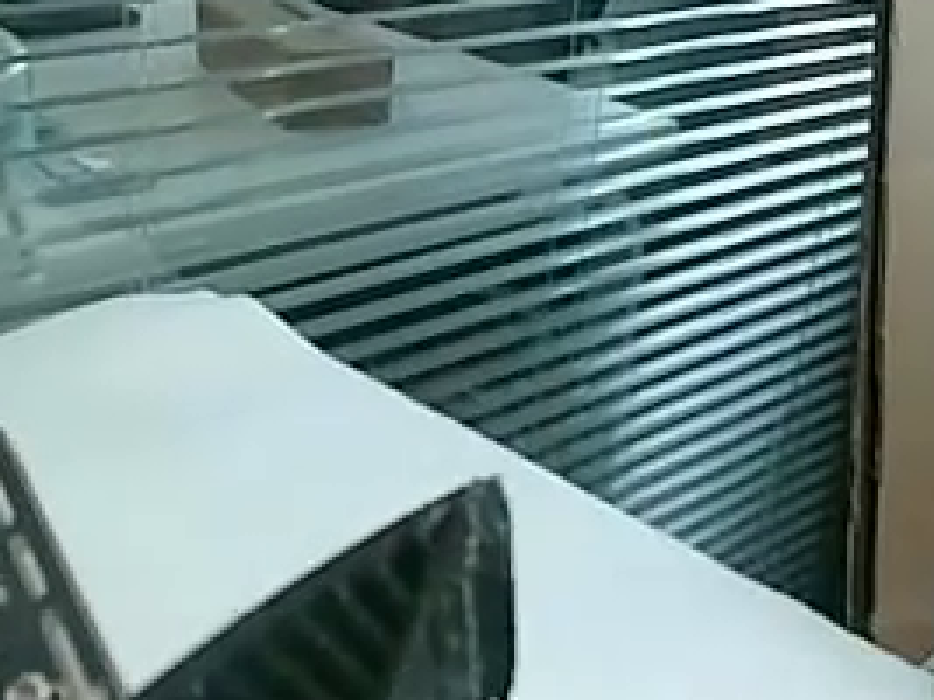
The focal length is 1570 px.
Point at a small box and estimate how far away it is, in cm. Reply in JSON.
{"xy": [306, 64], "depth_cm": 84.3}
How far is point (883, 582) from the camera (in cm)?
117.9
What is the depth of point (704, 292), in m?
1.13
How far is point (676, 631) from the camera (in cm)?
57.1
